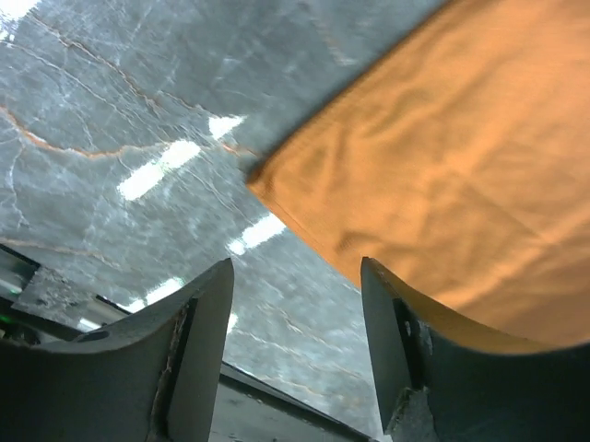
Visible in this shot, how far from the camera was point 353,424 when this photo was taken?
1.478ft

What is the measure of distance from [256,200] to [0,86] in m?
0.117

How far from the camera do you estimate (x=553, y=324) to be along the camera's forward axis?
1.337 feet

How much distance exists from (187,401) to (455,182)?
0.654ft

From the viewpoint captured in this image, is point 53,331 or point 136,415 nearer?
point 136,415

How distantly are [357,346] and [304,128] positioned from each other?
0.225 meters

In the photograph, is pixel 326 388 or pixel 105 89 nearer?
pixel 105 89

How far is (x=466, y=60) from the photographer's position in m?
0.176

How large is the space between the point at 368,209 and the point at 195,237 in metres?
0.104

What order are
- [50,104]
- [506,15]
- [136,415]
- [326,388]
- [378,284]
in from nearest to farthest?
[136,415]
[378,284]
[50,104]
[506,15]
[326,388]

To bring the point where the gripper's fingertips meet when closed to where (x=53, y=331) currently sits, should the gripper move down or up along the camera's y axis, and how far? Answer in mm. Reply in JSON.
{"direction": "down", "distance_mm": 49}

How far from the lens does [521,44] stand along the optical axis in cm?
17.8

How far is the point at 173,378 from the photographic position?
8.1 centimetres

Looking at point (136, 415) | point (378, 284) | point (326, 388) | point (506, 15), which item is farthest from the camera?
point (326, 388)

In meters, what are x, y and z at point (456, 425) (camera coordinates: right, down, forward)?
(0.028, 0.037, 0.065)

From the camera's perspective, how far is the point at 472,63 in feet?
0.583

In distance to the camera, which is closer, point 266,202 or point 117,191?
point 117,191

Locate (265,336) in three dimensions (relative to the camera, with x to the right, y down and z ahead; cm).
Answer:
(-2.8, 9.0, 28.3)

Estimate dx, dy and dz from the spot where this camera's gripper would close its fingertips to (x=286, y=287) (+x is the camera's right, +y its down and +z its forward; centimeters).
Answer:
(-0.8, 2.7, 10.3)

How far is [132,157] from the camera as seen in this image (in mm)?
166

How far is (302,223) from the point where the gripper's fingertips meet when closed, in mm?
71

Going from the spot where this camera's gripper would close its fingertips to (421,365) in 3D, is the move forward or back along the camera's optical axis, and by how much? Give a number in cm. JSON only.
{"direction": "back", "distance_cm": 7.2}

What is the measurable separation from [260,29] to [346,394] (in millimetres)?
367

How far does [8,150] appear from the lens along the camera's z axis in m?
0.152

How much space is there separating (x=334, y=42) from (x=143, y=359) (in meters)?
0.144

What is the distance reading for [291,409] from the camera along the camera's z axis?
1.254ft

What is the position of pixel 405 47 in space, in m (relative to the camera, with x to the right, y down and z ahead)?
(0.048, -0.080, 0.164)
